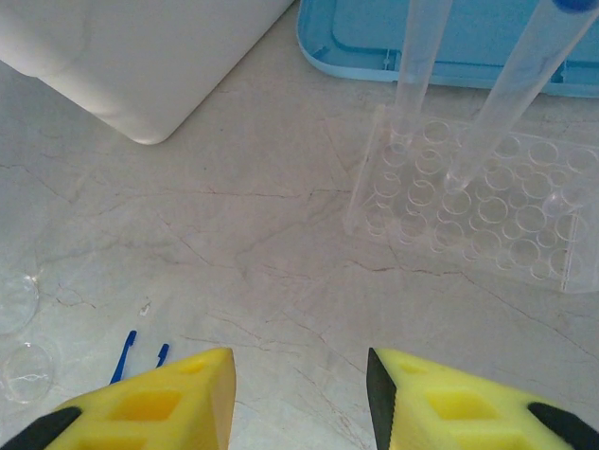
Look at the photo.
Quick one: depth of point 340,142 in centimetres?

25.5

Tell me the distance from the viewpoint to point 378,326. (Unit: centimetres)

22.3

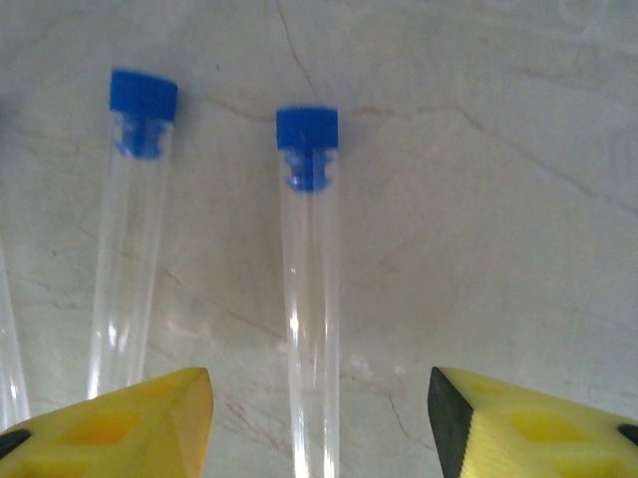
Quick one: depth of point 86,396 in centimetres?

12.6

Tell me the distance from the viewpoint to point 384,98. (Unit: centimetres)

10.3

